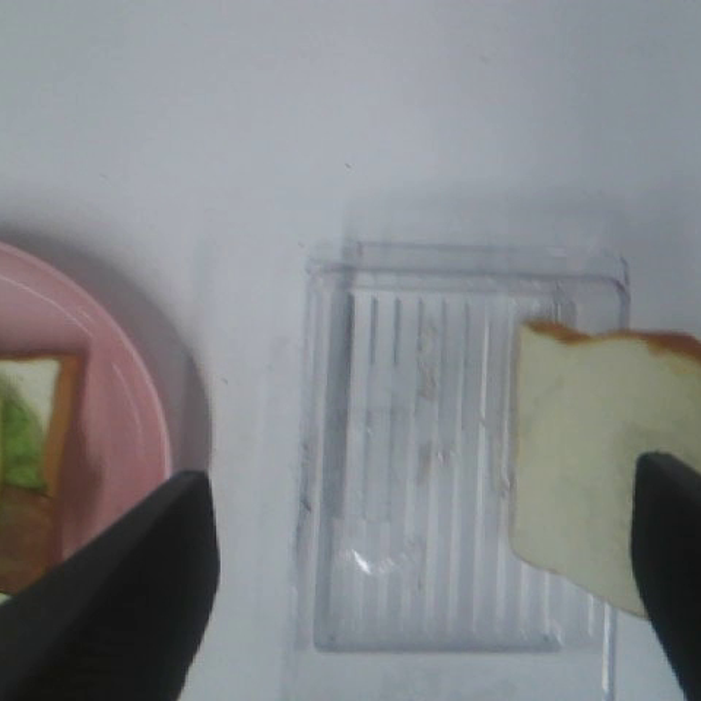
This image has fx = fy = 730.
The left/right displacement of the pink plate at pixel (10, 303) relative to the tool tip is 17.8 centimeters to the left.
